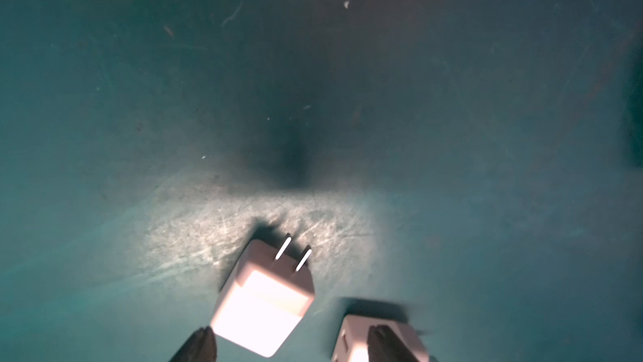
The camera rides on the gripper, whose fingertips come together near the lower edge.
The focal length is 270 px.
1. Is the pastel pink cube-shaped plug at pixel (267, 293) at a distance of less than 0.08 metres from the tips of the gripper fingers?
Yep
